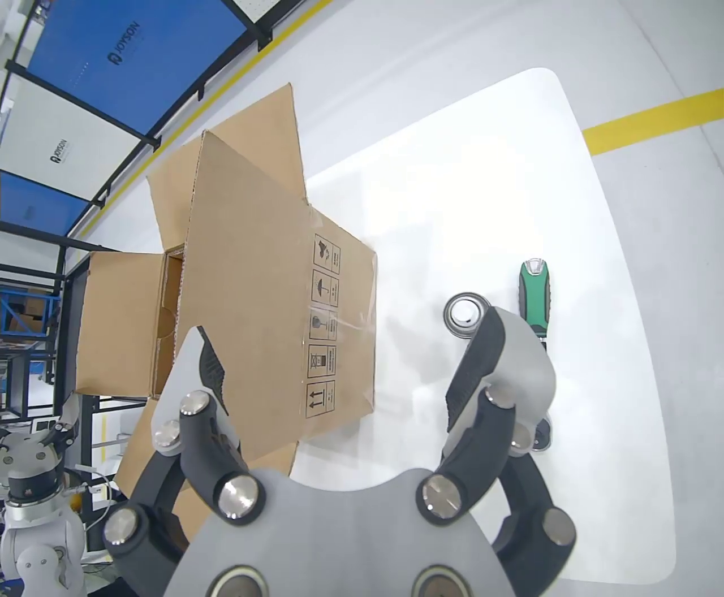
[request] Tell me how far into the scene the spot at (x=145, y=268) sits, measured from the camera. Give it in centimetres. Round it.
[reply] Roughly 43 cm from the viewpoint.
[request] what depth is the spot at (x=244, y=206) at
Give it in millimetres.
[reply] It's roughly 203 mm from the lens.
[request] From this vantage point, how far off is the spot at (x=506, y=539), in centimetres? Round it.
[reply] I'd say 7 cm.
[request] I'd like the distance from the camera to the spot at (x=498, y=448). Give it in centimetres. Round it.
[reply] About 7 cm.
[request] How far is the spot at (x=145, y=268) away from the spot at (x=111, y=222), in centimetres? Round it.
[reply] roughly 348 cm
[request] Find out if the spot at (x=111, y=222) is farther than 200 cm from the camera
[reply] Yes.
